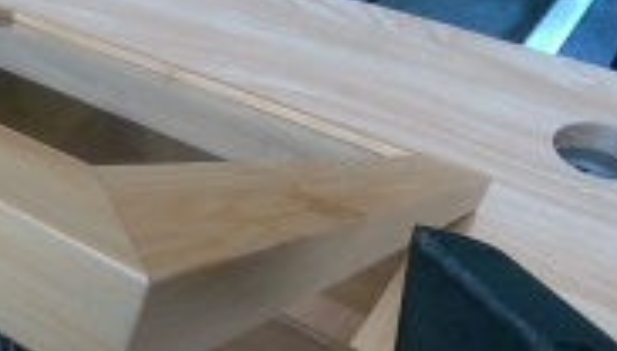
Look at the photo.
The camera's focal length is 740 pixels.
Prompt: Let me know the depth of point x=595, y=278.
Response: Approximately 35.7 centimetres.

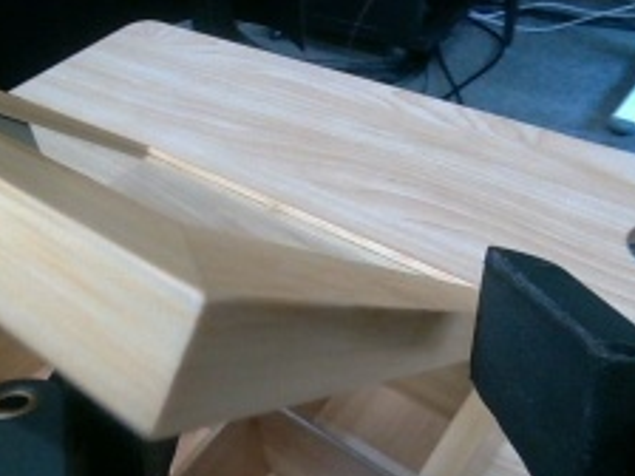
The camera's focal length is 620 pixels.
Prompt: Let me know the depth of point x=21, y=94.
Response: Approximately 55.1 centimetres.

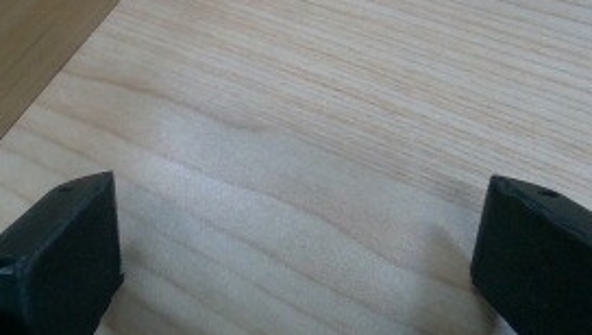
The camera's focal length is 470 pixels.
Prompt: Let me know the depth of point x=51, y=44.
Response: Approximately 11.6 centimetres.

